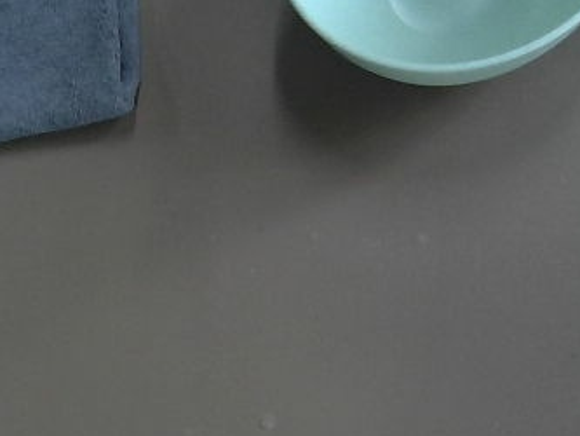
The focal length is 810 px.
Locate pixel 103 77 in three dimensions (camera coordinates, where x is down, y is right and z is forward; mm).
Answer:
(-66, -88, 379)

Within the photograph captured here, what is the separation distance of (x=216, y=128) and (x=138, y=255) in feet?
0.226

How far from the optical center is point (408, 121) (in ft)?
1.169

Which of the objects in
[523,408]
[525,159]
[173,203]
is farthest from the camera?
[173,203]

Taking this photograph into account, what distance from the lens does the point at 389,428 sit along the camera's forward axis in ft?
1.076

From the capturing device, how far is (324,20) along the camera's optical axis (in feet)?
1.066

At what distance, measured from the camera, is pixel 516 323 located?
0.328 metres

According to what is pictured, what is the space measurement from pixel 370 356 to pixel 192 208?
0.342 feet

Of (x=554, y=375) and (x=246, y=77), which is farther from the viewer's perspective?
(x=246, y=77)

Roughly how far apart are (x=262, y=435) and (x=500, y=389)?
0.098 m

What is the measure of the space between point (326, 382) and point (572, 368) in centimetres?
9.5

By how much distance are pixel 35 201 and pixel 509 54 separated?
0.734 ft

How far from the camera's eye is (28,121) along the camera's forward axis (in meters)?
0.384

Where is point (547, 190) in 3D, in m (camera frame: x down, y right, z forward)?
(-0.010, 0.103, 0.338)

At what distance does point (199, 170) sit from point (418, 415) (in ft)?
0.476

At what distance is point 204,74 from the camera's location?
0.381 metres

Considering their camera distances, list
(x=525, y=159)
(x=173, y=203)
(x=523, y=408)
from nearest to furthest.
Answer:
(x=523, y=408) → (x=525, y=159) → (x=173, y=203)

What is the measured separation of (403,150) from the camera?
0.354 meters

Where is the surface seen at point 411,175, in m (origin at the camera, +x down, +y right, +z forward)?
(-0.018, 0.051, 0.350)

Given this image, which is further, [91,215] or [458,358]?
[91,215]

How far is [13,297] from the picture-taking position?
37.5cm

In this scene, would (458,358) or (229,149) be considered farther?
(229,149)

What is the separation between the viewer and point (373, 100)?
1.186 feet
